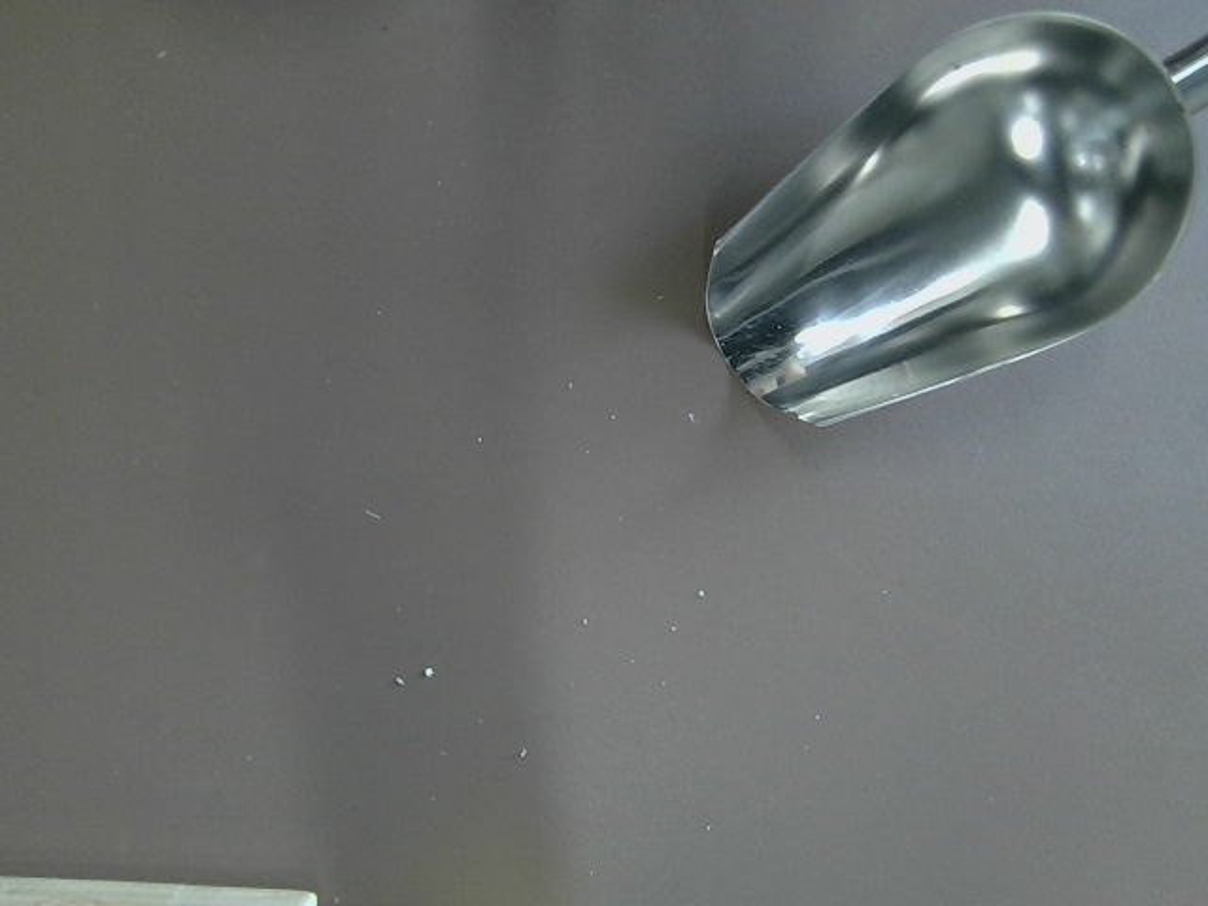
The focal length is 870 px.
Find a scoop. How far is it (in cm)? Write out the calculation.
Position in the image: (954, 218)
Edge pixels: (883, 89), (1069, 337)
Size in pixels = √((1069 − 883)² + (337 − 89)²) = 310 px
True size ≈ 9.7 cm
Distance from the camera = focal length × true size / size in pixels = 870 × 9.7 / 310 = 27.2 cm
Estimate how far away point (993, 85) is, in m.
0.27
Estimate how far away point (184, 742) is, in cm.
32.0
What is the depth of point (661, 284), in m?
0.30
